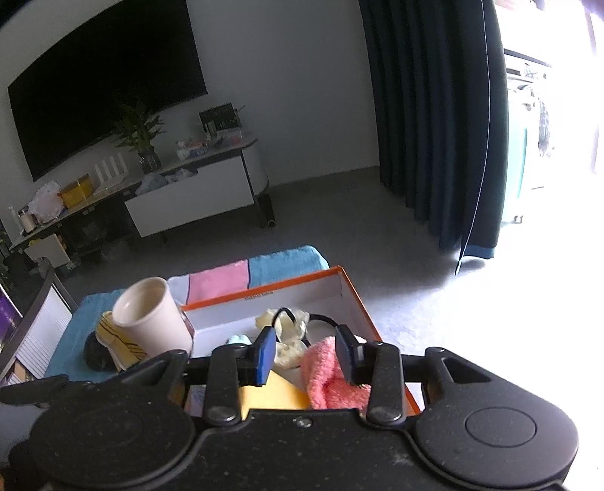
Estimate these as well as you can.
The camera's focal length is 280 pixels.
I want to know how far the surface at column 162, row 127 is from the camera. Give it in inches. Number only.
45
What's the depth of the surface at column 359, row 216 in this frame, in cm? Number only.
118
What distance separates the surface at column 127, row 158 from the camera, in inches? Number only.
46
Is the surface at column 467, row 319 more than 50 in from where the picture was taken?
No
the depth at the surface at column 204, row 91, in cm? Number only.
105
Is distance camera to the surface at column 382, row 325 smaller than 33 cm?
No
